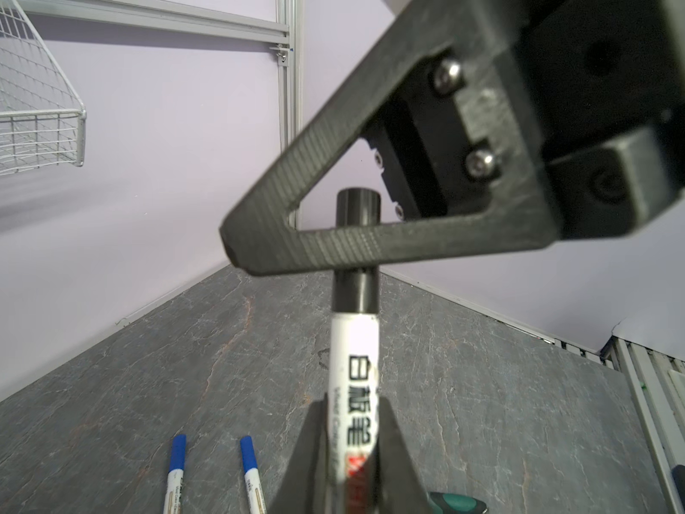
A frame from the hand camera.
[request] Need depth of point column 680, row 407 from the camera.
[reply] 16.5 inches
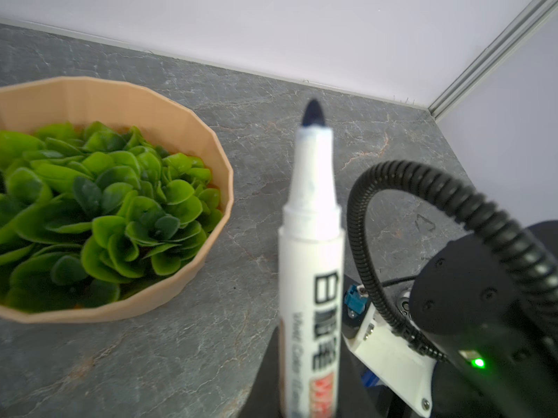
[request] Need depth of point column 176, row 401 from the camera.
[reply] 7.8 inches
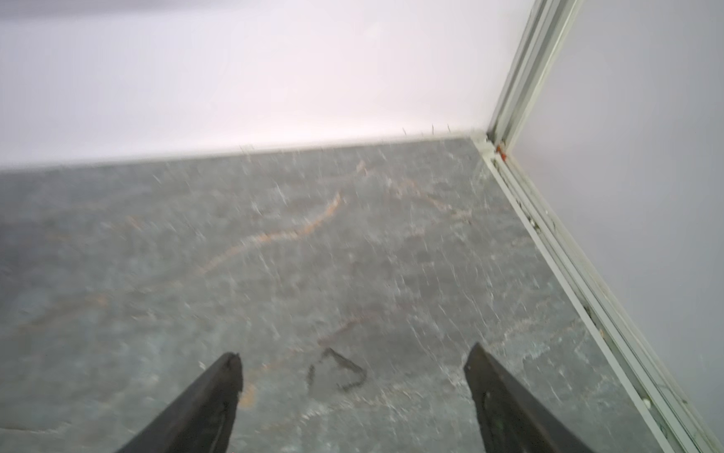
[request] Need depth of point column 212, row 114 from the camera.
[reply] 15.6 inches
